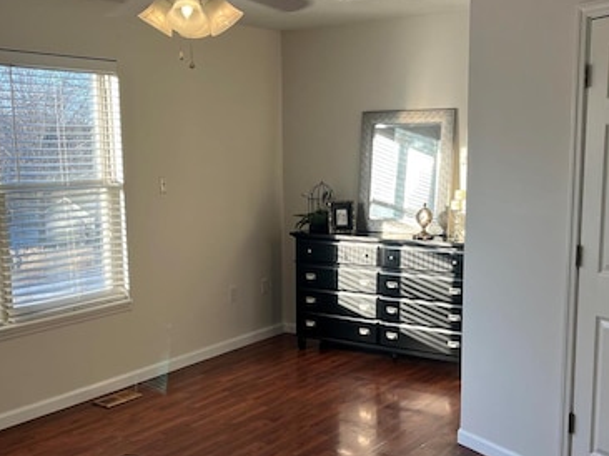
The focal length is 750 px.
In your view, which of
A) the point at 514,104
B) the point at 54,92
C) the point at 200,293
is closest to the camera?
the point at 514,104

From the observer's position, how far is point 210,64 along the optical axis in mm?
5438

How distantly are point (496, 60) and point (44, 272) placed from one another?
275 centimetres

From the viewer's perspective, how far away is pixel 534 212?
339 centimetres

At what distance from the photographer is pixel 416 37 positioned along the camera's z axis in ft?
17.9

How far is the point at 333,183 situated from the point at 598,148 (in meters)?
3.04

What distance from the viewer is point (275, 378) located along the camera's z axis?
5.03m

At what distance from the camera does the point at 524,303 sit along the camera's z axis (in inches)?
137

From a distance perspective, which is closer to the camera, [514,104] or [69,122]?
[514,104]

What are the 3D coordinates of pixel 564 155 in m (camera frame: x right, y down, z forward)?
(1.10, -0.30, 3.23)

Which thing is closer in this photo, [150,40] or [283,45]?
[150,40]

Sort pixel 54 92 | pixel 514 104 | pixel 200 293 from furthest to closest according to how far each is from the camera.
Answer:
pixel 200 293, pixel 54 92, pixel 514 104

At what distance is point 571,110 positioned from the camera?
125 inches

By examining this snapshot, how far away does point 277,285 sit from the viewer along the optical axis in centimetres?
627

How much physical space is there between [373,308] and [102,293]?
192 centimetres

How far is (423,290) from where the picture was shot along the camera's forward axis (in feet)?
16.9

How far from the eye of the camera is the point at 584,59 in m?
3.11

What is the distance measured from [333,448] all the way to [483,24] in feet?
7.22

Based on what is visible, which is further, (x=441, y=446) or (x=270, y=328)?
(x=270, y=328)

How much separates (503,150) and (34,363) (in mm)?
2837

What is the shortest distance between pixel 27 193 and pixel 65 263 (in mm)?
495

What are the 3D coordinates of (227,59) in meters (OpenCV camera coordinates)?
(-0.57, -1.24, 5.58)

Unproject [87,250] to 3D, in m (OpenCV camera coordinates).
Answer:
(-1.35, 0.14, 4.61)
